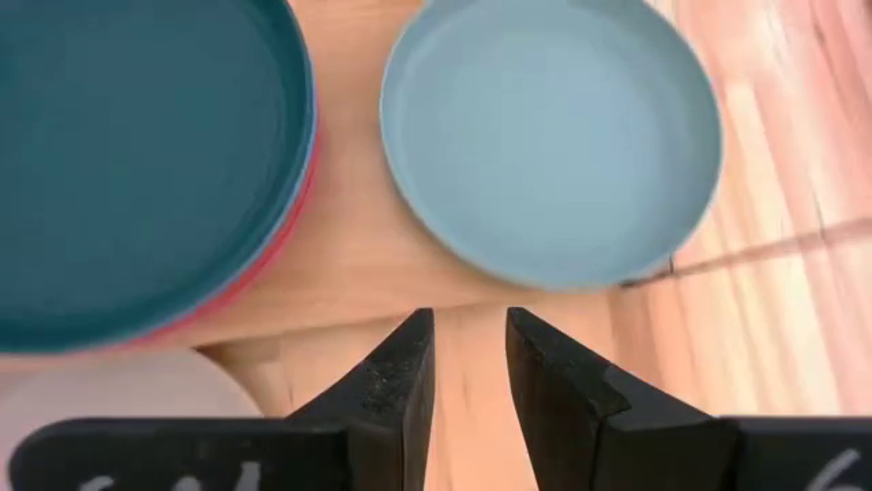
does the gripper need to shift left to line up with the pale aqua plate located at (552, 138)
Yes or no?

No

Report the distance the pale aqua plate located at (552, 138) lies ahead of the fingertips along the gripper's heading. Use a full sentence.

Only counting the approach direction, the pale aqua plate located at (552, 138) is forward of the fingertip plane by 16.3 cm.

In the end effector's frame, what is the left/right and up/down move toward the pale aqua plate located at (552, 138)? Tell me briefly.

Go 5.8 cm right and 2.5 cm up.

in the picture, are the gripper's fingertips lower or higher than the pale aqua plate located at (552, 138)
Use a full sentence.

The gripper's fingertips are lower in the picture.

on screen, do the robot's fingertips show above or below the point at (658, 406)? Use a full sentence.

The robot's fingertips appear above the point at (658, 406) in the picture.

